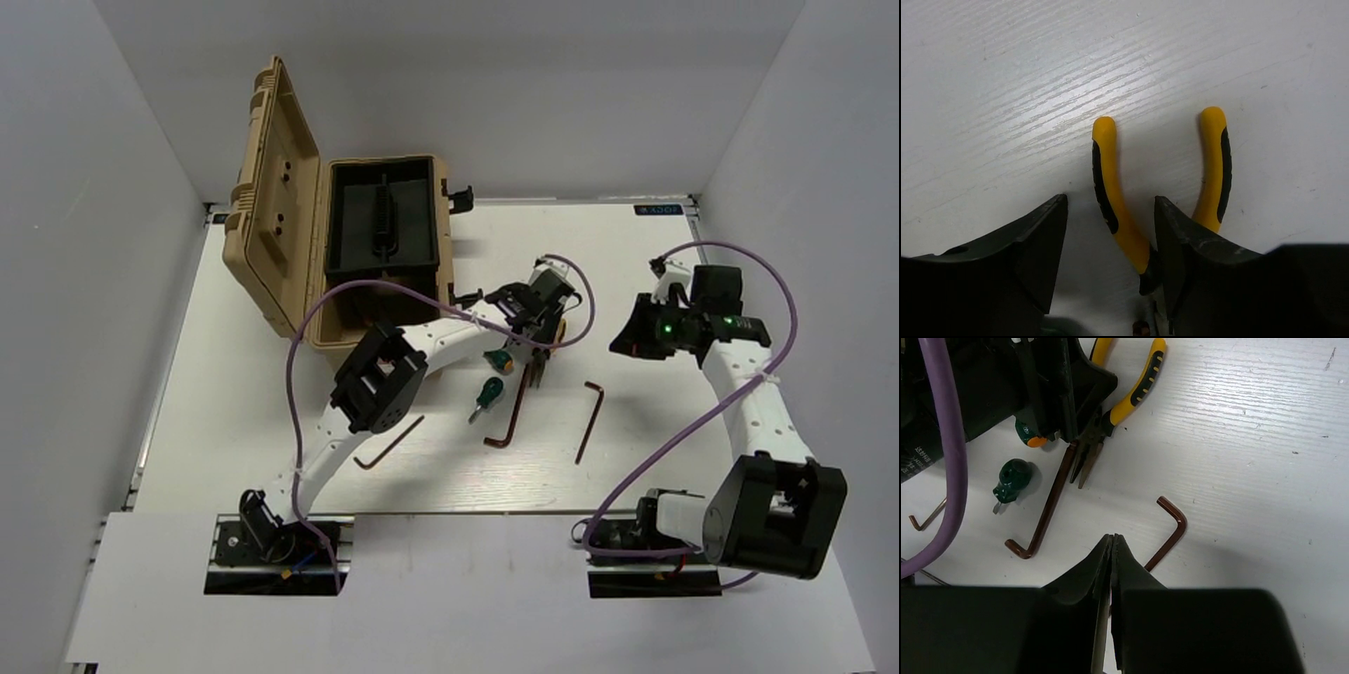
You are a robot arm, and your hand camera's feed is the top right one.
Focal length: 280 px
1. What's the spacing between the jaw tips and the yellow-handled pliers near (1111, 188)? A rough figure will do.
14 mm.
